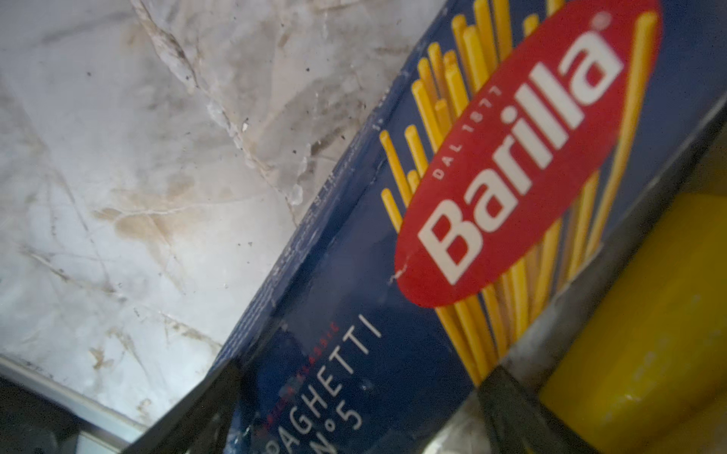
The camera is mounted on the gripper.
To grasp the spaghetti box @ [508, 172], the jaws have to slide right.
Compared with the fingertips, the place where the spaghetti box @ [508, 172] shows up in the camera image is higher.
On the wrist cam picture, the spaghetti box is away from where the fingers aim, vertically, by 6.9 centimetres up.
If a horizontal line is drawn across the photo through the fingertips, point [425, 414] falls below it.
